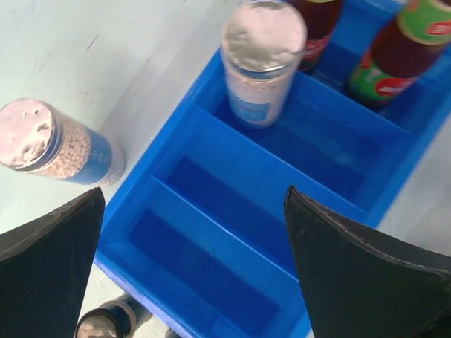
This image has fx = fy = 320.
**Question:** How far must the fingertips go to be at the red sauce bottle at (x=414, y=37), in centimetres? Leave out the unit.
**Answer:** 20.5

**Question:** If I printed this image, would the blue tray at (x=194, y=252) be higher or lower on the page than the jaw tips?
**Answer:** lower

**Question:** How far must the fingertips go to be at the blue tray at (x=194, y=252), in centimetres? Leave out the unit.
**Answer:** 22.0

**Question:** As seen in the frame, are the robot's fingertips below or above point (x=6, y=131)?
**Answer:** below

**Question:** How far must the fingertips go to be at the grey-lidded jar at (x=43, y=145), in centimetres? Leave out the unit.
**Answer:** 14.9

